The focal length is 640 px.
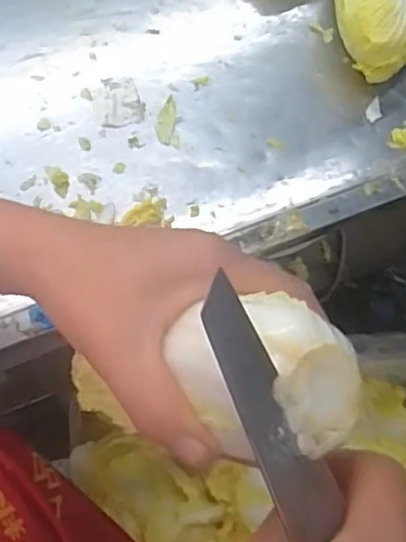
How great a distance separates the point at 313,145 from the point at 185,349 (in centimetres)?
33.7

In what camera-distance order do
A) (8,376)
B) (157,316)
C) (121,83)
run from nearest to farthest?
1. (157,316)
2. (121,83)
3. (8,376)

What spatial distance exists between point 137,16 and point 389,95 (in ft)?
0.793

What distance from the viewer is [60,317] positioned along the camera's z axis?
0.267m

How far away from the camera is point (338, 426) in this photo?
0.799 feet

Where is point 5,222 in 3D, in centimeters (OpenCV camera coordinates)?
(-9.2, -2.3, 28.8)

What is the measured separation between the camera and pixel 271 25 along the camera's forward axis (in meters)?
0.584

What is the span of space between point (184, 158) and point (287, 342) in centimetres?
32.3

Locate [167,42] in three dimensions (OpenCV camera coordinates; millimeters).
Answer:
(-32, -212, 569)

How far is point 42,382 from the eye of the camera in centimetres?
99.7

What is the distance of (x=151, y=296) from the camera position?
0.858 feet

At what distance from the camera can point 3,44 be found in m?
0.545

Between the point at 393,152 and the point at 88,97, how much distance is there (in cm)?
26.6

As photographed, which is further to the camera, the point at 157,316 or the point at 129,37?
the point at 129,37

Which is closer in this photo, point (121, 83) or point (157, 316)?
point (157, 316)

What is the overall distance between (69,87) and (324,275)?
692 mm

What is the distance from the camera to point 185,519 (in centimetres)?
89.4

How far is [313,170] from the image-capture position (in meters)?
0.535

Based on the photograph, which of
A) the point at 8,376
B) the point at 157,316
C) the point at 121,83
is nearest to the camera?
the point at 157,316

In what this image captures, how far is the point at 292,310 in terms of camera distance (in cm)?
25.0

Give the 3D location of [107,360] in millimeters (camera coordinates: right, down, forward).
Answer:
(-39, 34, 257)

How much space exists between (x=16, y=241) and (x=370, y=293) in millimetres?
1130
